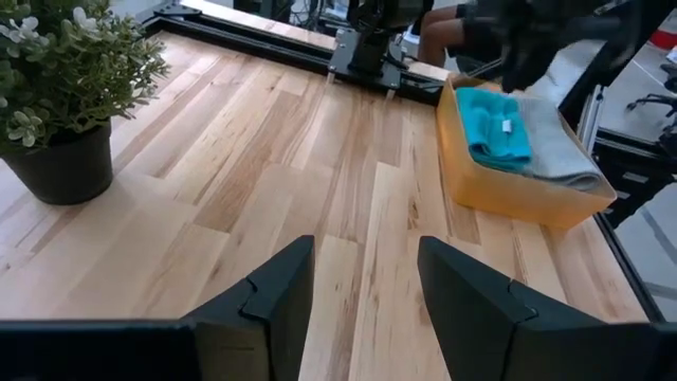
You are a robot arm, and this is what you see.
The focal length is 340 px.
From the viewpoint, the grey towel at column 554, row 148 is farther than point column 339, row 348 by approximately 198 millimetres.
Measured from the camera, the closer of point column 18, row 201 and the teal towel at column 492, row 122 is point column 18, row 201.
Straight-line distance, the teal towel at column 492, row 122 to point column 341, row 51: 323 millimetres.
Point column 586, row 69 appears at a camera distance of 556 millimetres.
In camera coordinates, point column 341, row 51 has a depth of 647 millimetres.
